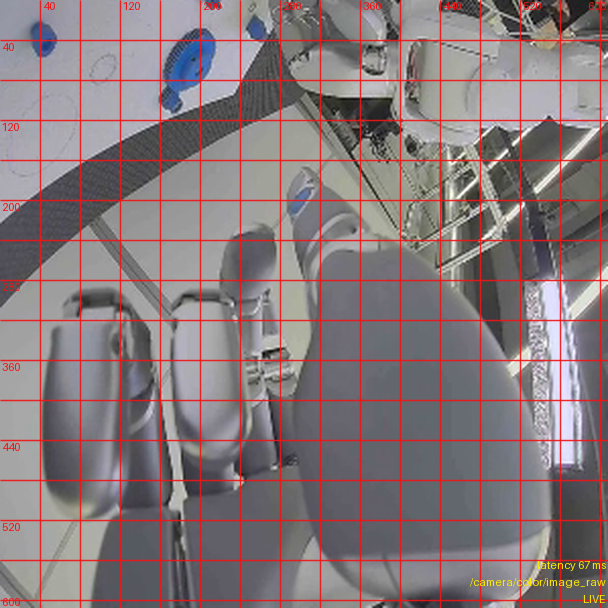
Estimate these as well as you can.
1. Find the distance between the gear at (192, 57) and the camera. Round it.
0.22 m.
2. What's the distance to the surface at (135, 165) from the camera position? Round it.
0.32 m.
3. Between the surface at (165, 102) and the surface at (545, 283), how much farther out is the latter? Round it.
0.24 m.
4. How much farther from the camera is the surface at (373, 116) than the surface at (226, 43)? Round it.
1.56 m.
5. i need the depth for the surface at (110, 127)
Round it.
0.22 m.
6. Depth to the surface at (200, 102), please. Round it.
0.34 m.
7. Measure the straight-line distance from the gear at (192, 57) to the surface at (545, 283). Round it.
0.76 m.
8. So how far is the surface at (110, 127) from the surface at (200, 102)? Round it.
0.16 m.
